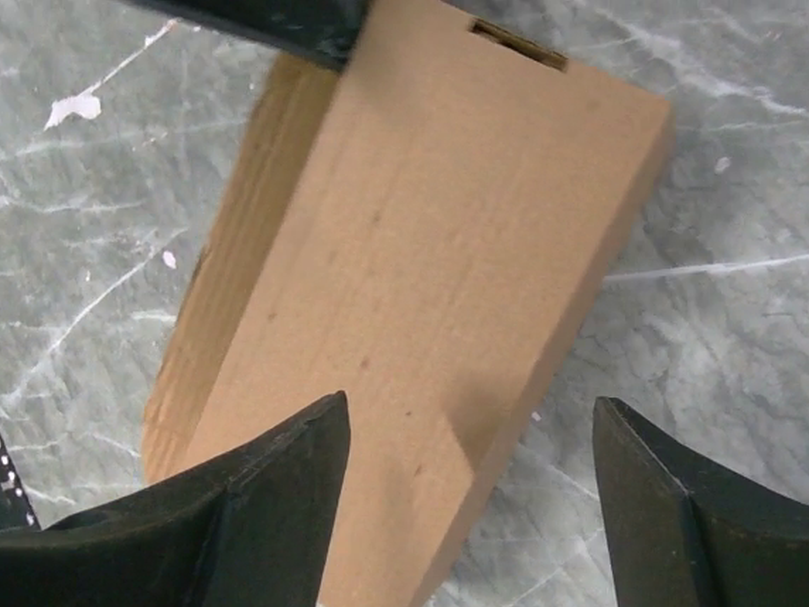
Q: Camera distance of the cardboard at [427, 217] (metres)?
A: 0.177
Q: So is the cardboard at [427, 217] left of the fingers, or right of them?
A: left
